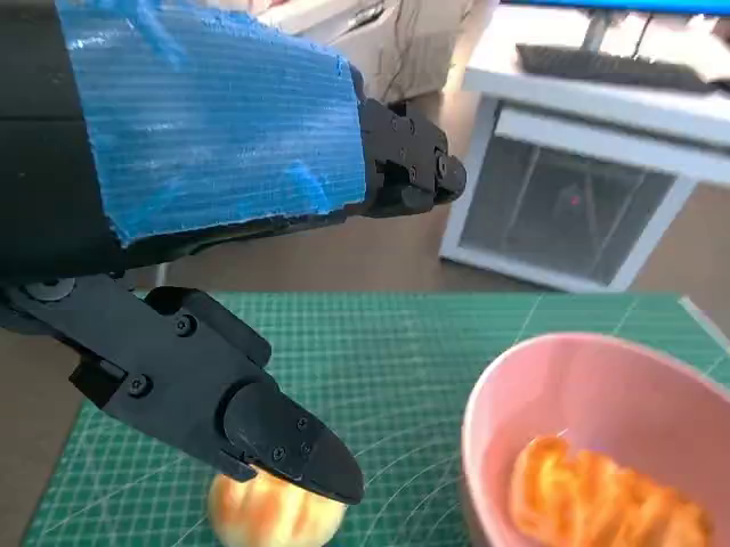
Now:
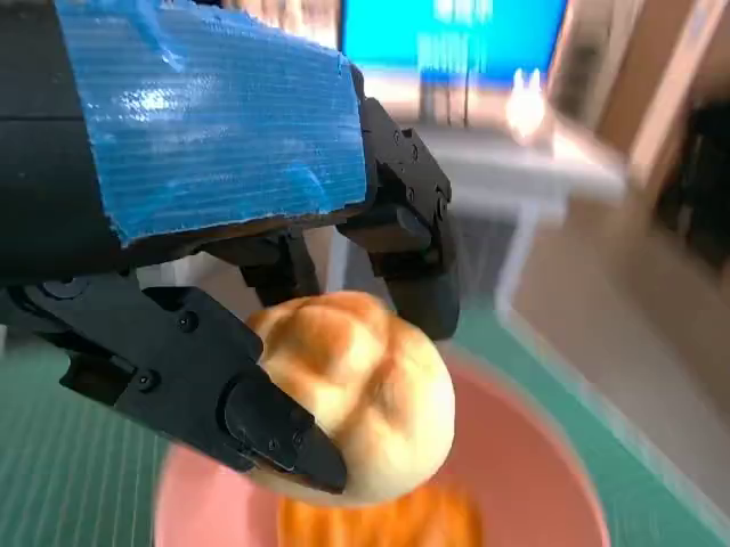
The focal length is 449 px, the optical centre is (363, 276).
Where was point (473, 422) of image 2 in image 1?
[698, 433]
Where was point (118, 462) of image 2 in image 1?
[348, 407]
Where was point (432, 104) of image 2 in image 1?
[599, 37]
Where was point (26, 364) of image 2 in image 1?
[255, 306]
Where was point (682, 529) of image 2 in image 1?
out of view
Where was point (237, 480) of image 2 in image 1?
[484, 453]
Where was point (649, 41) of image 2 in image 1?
out of view
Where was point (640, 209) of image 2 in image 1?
out of view
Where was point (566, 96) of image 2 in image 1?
out of view
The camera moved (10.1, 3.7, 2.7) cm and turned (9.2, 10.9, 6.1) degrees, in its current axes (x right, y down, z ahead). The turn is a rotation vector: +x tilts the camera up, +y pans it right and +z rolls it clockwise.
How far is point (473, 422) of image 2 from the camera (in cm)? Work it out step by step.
In image 1: (698, 433)
Lens distortion: small
Corrected for the turn = (698, 433) rotated by (-9.2, -10.9, -6.1) degrees = (612, 464)
Shift in x = 612 − 473 = 139 px
Pixels from centre = 612 − 363 = 249 px
Depth = (focal length × move right − pixels from centre × move ahead) / shift = (449 × 10.1 − 249 × 2.7) / 139 = (4534.9 − 672.3) / 139 = 3862.6 / 139 = 27.8 cm
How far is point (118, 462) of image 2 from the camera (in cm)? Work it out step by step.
In image 1: (348, 407)
Lens distortion: small
Corrected for the turn = (348, 407) rotated by (-9.2, -10.9, -6.1) degrees = (277, 500)
Shift in x = 277 − 118 = 159 px
Pixels from centre = 277 − 363 = -86 px
Depth = (focal length × move right − pixels from centre × move ahead) / shift = (449 × 10.1 − (-86) × 2.7) / 159 = (4534.9 − (-232.2)) / 159 = 4767.1 / 159 = 30.0 cm
